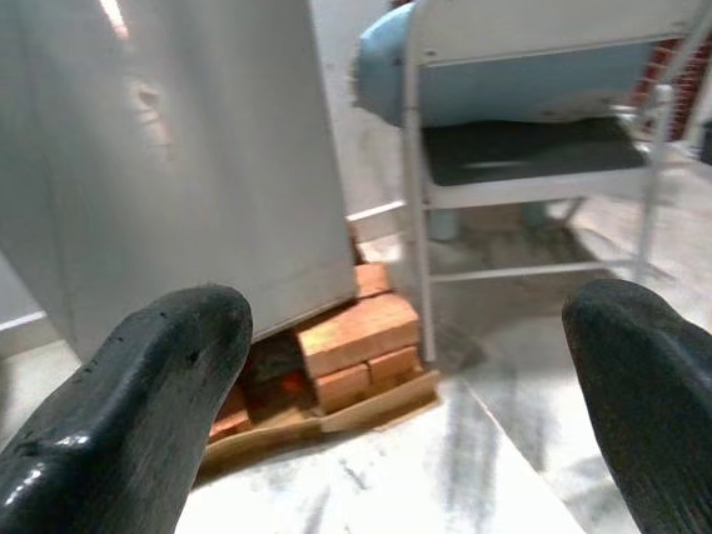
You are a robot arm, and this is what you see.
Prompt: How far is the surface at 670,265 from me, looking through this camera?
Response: ~111.9 cm

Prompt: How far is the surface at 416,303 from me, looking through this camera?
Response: ~105.7 cm

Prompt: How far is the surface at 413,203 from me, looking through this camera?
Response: ~85.8 cm

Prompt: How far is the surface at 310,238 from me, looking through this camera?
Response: ~78.8 cm

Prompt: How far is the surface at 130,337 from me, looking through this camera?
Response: ~7.1 cm

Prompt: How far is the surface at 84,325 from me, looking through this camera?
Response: ~69.1 cm

